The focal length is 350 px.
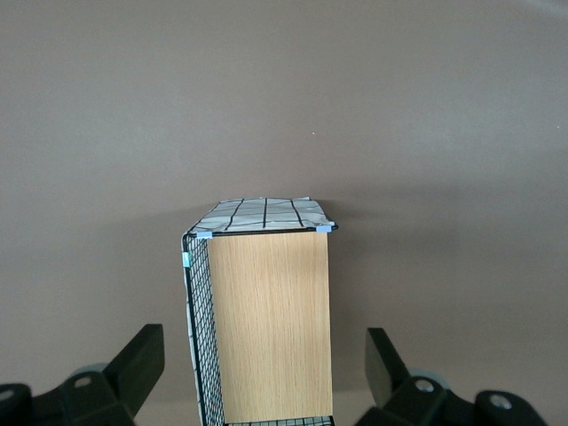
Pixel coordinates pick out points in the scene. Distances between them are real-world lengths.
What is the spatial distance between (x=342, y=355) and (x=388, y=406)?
54.8 cm

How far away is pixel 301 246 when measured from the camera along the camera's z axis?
1.252 feet

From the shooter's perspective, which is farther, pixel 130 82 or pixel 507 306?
pixel 507 306

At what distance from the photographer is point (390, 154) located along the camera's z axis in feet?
1.80

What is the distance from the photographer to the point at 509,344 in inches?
23.70

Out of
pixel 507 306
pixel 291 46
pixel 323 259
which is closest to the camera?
pixel 323 259

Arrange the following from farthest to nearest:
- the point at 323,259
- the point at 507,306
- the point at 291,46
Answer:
the point at 507,306 > the point at 291,46 > the point at 323,259

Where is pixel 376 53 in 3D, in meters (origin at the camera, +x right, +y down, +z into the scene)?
(0.138, -0.250, 0.522)

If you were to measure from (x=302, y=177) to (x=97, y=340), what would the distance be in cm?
44.3

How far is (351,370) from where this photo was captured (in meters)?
0.60

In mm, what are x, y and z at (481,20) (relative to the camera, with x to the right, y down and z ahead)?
(296, -299, 519)

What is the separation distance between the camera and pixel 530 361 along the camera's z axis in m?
0.61

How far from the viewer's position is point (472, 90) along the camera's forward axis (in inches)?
21.06

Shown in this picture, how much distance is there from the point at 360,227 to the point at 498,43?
1.155 feet

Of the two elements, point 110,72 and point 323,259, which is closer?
point 323,259

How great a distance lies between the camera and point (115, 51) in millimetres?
516

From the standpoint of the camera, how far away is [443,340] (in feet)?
1.96

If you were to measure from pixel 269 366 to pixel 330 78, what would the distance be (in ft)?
1.38

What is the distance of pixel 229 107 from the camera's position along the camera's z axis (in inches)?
20.88

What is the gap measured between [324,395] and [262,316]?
0.13 metres

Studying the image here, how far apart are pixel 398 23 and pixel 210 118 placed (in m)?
0.32

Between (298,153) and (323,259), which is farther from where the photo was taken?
(298,153)

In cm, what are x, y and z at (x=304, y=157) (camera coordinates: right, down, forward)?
(2.9, -9.5, 54.6)
